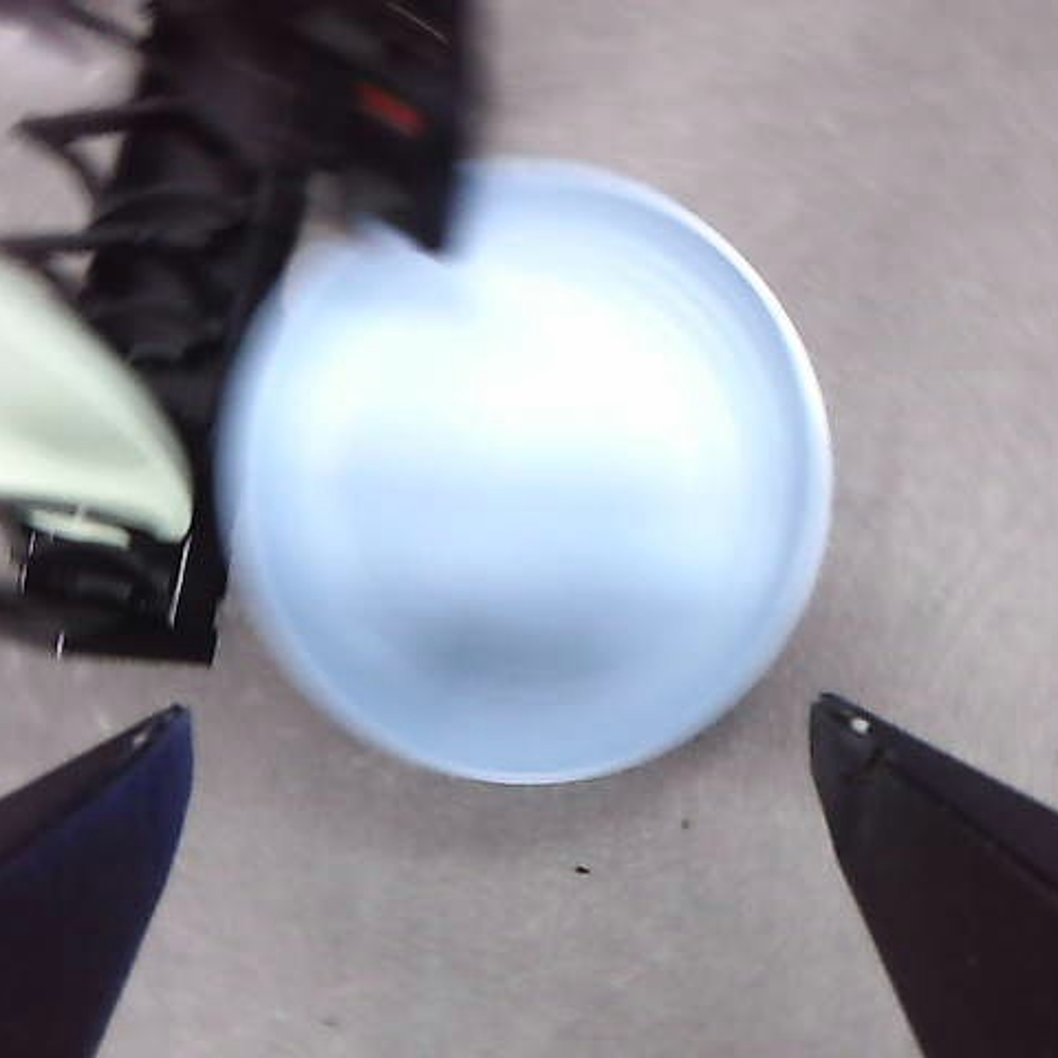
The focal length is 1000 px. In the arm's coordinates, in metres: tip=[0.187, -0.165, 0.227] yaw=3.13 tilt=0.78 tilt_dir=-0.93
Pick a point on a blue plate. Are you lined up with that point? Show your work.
Blue plate: pixel (519, 474)
Spot straight below the gripper: (864, 751)
Offset right in the image: about -0.114 m
Offset up in the image: about 0.105 m
Image right, in the arm's axes = (cos(yaw), sin(yaw)) = (cos(3.13), sin(3.13)) = (-1.000, 0.012)
Image up, in the arm's axes = (-sin(yaw), cos(yaw)) = (-0.012, -1.000)
Move = offset right * image right + offset up * image up = -0.114 * (-1.000, 0.012) + 0.105 * (-0.012, -1.000) = (0.113, -0.106) m
Target = tip + move = (0.187, -0.165) + (0.113, -0.106) = (0.300, -0.271) m
Distance to move = sqrt(0.113^2 + (-0.106)^2) = 0.155 m
Lined up (within 0.02 m)? 0.155 >= 0.02, so no
